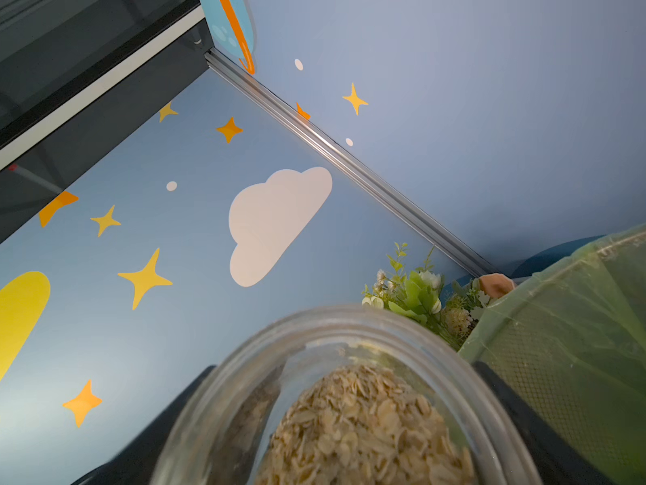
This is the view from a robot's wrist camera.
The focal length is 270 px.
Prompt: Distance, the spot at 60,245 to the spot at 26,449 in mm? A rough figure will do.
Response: 322 mm

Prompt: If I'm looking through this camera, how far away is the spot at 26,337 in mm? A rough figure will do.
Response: 524 mm

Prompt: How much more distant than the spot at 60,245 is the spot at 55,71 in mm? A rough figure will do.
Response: 885 mm

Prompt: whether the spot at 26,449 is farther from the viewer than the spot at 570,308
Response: yes

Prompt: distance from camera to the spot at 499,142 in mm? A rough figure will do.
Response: 375 mm

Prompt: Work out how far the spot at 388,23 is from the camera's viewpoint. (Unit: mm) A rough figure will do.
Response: 354 mm

